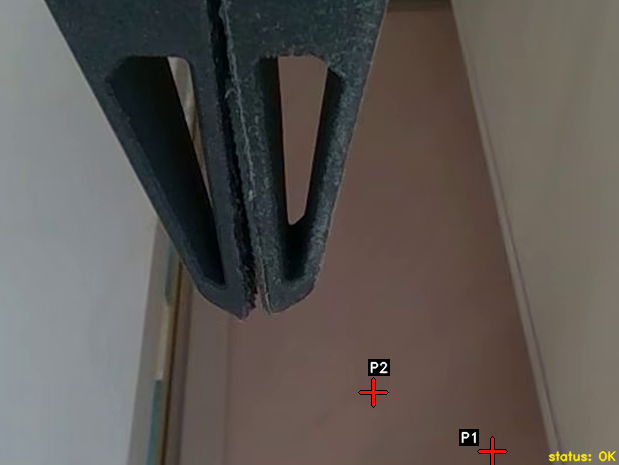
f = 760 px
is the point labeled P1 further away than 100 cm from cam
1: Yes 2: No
2
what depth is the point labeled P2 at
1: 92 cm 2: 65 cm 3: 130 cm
2
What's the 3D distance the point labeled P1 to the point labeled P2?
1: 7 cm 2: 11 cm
2
